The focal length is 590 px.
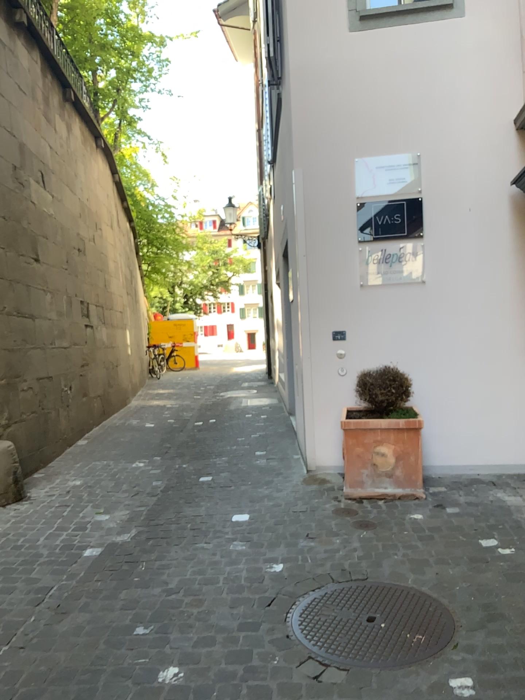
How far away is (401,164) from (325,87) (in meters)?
0.88

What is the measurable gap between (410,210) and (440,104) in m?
0.85

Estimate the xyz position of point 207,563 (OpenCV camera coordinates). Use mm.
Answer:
(-303, 1170, 3197)

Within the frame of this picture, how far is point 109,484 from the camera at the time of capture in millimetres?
4777

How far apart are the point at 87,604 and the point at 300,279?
2.87m

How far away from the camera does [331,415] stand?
4.71 meters

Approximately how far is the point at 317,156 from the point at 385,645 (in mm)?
3618

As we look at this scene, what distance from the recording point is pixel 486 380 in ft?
14.9

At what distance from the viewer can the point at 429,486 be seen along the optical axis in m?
4.28

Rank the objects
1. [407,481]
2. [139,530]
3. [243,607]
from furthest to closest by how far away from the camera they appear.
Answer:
[407,481], [139,530], [243,607]

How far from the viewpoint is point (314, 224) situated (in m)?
4.73

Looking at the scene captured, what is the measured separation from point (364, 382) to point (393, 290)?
924 millimetres

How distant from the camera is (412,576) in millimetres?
2896

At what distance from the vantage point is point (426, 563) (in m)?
3.03

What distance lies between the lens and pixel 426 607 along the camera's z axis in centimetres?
261

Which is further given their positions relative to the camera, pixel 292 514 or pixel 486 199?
pixel 486 199

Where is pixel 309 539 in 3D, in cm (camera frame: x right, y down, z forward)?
(27, 112, 345)

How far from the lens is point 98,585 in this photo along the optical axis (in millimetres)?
3041

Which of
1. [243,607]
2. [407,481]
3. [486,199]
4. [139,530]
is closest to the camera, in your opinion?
[243,607]

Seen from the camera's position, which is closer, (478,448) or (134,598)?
(134,598)

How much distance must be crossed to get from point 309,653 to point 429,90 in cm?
408

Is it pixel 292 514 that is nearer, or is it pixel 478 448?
pixel 292 514

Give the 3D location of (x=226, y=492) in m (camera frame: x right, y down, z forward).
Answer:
(-0.28, 1.09, 4.45)
